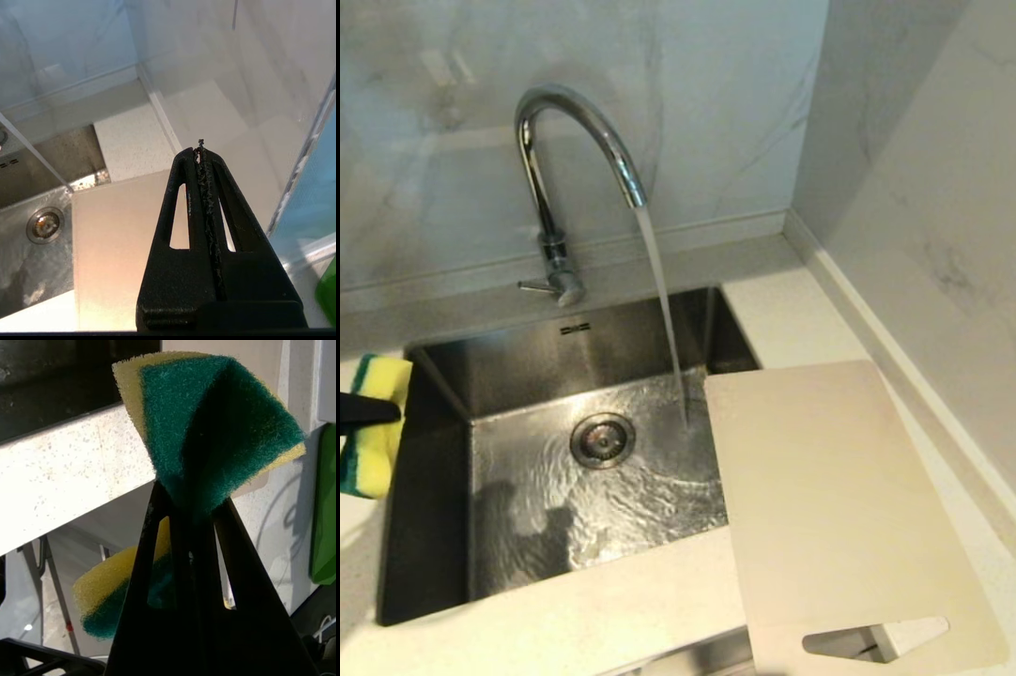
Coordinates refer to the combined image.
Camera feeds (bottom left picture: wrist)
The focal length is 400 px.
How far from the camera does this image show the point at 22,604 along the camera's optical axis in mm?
1118

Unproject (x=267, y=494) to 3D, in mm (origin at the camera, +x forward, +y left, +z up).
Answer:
(698, -170, 23)

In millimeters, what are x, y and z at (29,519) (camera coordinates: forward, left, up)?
(377, 132, -10)

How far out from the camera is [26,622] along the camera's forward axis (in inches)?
44.80

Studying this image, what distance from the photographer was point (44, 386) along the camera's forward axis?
52.3 centimetres

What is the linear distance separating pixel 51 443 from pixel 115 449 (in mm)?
77

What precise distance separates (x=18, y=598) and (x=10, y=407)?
2.585 feet

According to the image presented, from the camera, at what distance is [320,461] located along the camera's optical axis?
31.08 inches

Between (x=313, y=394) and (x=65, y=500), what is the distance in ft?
1.457

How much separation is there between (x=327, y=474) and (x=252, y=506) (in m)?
0.248

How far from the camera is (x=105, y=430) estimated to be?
1.359 ft

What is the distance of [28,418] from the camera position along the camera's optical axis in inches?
15.86

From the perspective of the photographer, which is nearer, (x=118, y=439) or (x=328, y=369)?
(x=118, y=439)

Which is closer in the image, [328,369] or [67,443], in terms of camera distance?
[67,443]

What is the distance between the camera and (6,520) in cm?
36.0

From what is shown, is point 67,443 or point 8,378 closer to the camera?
point 67,443

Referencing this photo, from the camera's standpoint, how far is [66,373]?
1.900 ft

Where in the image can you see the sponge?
(208, 416)
